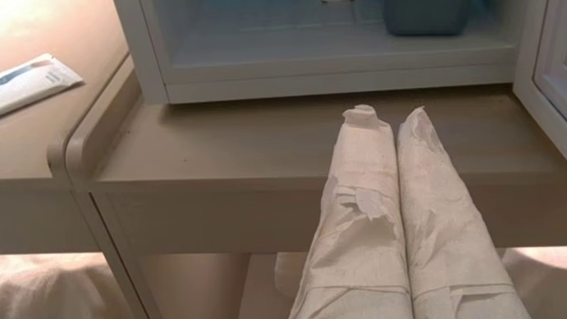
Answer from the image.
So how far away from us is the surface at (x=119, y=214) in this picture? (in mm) It's about 505 mm away.
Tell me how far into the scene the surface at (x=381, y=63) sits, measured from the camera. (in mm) Maybe 487 mm.
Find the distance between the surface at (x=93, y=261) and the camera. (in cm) Close to 77.2 cm.
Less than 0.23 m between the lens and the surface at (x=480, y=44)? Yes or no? no
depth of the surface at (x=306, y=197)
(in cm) I'd estimate 45.9 cm.
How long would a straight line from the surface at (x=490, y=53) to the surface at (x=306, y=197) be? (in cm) ~21.4 cm
